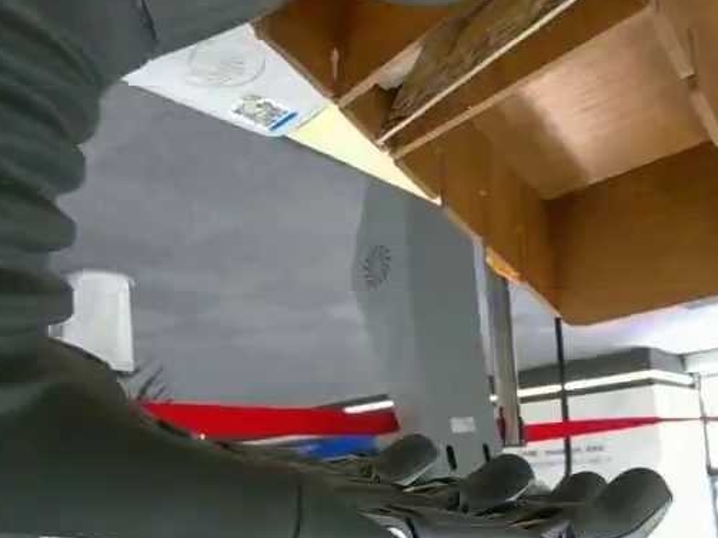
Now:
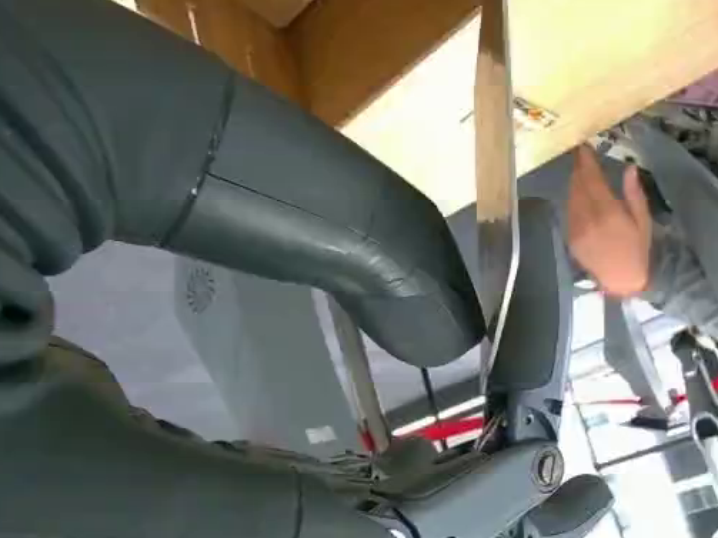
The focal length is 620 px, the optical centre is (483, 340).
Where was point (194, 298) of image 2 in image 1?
[370, 273]
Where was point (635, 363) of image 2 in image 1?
out of view
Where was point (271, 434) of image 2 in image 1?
[418, 415]
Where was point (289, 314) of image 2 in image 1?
[452, 302]
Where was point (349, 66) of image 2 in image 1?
[636, 287]
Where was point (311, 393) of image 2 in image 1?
[460, 382]
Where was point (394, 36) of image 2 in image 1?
[692, 279]
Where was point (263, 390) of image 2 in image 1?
[418, 373]
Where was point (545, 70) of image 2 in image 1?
out of view
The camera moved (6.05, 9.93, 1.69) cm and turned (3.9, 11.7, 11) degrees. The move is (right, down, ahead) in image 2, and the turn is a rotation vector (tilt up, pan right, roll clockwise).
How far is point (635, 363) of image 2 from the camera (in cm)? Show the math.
Same point in image 1: out of view, so can't triangulate
Estimated depth ≈ 364.6 cm
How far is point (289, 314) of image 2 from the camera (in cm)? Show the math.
Same point in image 1: (452, 302)
Lens distortion: small
Without the rotation = (452, 302) rotated by (-3.9, -11.7, -11) degrees = (320, 363)
Parallax in y = 363 - 314 = 49 px
Pixels from centre = 363 - 340 = 23 px
Depth = (focal length · move down - pixels from centre · move ahead) / parallax = (620 · 9.93 - 23 · 1.69) / 49 = (6156.6 - 38.87) / 49 = 6117.73 / 49 = 124.9 cm
